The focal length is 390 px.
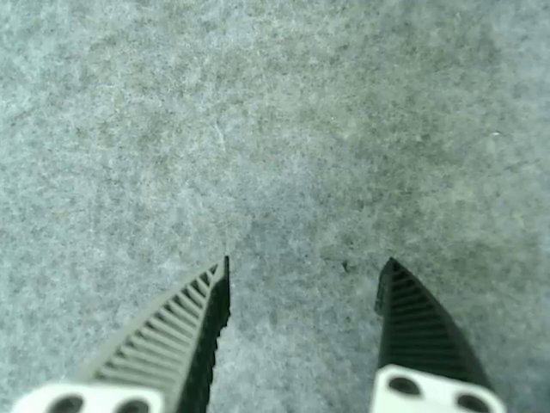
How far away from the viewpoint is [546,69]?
5.79 inches

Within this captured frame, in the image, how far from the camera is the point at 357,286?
5.73 inches

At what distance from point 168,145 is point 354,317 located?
97 millimetres

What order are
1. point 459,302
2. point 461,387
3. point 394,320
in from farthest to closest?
point 459,302, point 394,320, point 461,387

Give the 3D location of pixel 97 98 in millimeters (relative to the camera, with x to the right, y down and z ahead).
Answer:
(-70, -43, 154)

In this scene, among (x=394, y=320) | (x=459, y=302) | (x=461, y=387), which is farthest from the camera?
(x=459, y=302)

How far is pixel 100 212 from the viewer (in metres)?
0.15

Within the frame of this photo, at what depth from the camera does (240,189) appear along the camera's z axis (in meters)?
0.15

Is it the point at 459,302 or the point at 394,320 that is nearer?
the point at 394,320

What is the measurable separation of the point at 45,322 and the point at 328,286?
10.9 centimetres

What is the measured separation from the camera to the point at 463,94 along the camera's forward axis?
0.15m

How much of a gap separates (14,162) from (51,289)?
0.172 ft

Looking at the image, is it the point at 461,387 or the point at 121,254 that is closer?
the point at 461,387

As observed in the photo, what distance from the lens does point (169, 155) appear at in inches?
5.95

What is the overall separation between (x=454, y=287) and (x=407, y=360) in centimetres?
6.9

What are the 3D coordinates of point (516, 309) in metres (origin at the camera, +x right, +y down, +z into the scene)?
(0.089, 0.037, 0.142)

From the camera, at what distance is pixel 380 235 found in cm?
14.6

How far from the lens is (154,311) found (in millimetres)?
99

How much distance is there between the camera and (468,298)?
0.14m

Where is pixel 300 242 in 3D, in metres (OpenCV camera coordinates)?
(0.010, 0.013, 0.147)

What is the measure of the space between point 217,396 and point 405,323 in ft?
0.27

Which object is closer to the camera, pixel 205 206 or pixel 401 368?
pixel 401 368

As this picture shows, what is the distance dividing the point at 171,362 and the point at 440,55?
5.58 inches
